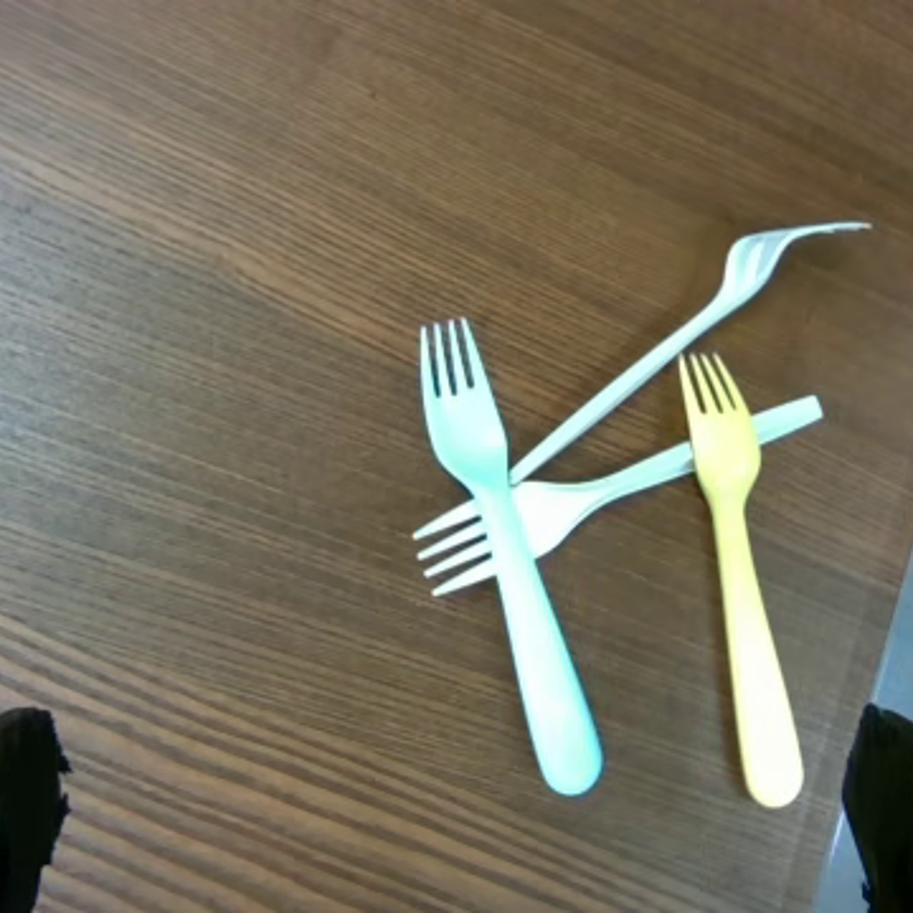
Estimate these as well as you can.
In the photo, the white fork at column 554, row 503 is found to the right of the gripper.
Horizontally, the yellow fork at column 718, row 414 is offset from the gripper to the right.
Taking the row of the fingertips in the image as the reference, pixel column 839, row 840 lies below it.
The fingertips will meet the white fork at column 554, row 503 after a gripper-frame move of 32 mm right, 61 mm down and 168 mm forward.
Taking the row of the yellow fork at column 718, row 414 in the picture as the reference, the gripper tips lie below it.
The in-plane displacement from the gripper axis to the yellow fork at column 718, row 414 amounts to 92 mm right and 42 mm down.
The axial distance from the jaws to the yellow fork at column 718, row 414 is 197 mm.
